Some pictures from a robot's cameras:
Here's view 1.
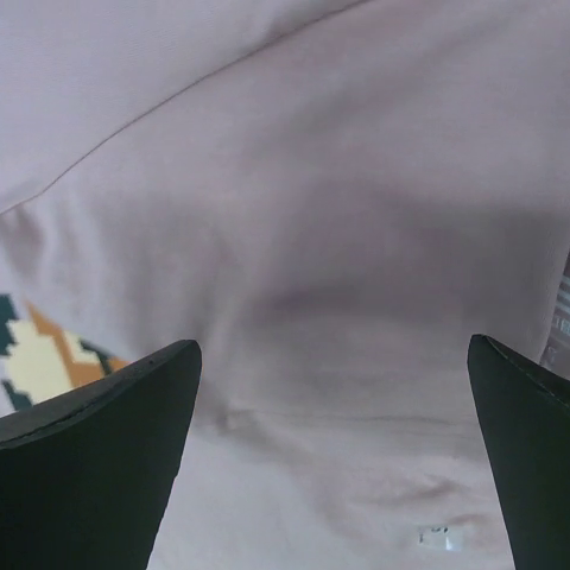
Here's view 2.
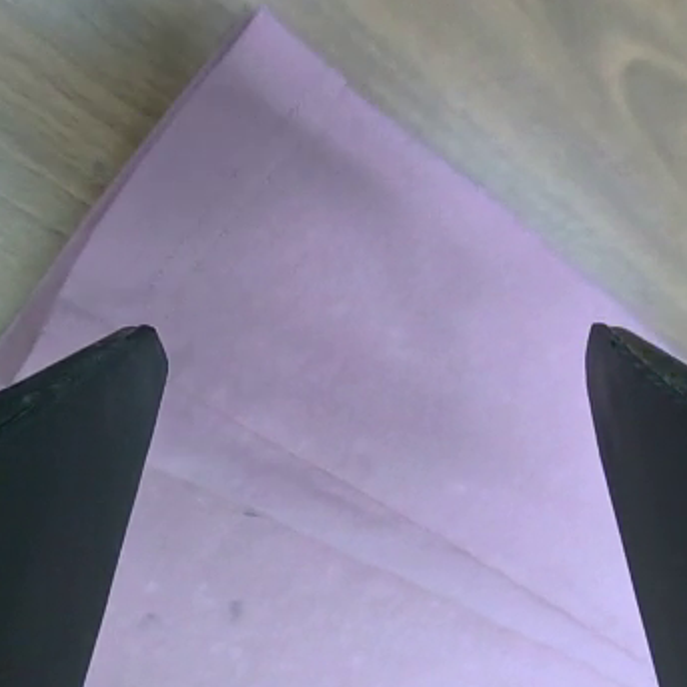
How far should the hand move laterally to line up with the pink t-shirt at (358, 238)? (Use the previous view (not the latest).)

Relative to the jaws, the side-to-side position of the pink t-shirt at (358, 238) is 0.8 cm to the right.

